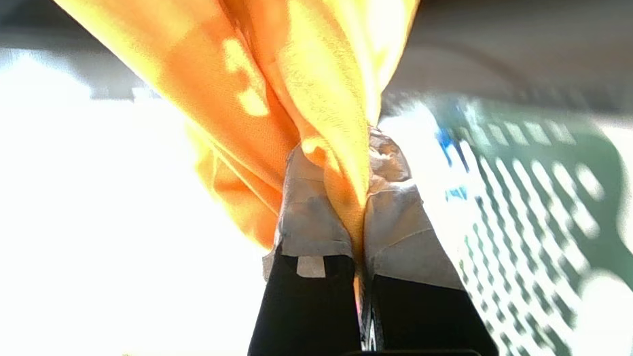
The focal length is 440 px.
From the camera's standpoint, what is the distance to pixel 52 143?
55.7 cm

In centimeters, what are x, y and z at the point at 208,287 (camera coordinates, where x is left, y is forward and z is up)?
(15.8, 63.4, -15.6)

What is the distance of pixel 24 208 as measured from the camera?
561mm

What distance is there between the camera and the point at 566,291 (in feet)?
1.527

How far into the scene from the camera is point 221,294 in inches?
25.19

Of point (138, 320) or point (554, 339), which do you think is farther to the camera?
point (138, 320)

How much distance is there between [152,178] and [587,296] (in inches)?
20.81

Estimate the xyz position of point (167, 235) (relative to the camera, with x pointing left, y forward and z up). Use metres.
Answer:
(0.209, 0.609, -0.079)

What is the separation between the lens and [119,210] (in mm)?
590

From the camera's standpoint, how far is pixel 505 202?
533mm

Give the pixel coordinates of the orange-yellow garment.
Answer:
(252, 47)

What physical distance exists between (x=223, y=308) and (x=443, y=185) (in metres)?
0.356

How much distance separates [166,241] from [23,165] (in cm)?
20.7

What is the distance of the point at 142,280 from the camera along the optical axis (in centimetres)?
61.0

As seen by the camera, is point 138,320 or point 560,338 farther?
point 138,320

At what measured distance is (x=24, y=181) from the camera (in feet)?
1.822

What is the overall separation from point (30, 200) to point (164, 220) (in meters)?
0.170
